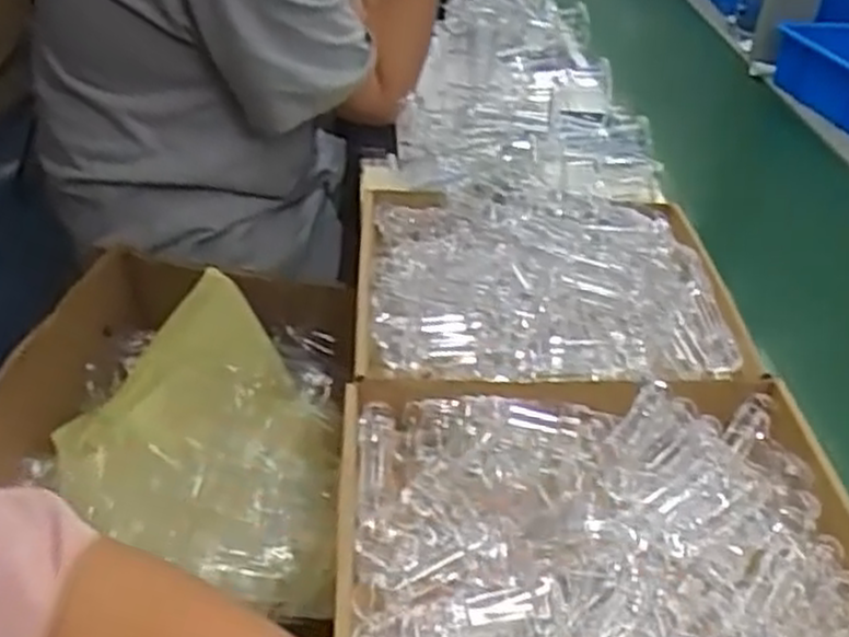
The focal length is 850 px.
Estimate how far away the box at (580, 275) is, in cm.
71.8
